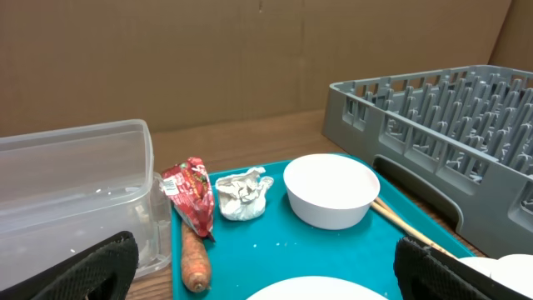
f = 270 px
in the frame, does the teal tray at (269, 249) sit left or right of the red wrapper at (187, 188)? Answer: right
To reach the red wrapper at (187, 188) in this image, which way should the teal tray at (269, 249) go vertically? Answer: up
